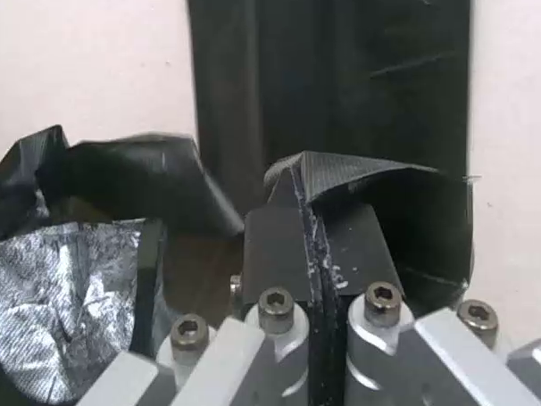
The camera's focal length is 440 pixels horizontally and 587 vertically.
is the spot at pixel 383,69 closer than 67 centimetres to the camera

yes

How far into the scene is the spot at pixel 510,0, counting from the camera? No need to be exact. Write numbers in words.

thirty-eight centimetres

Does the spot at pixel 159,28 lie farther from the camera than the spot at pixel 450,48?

yes

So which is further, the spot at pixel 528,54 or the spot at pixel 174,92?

the spot at pixel 174,92

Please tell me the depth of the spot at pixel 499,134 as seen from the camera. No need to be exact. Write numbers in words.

forty-two centimetres

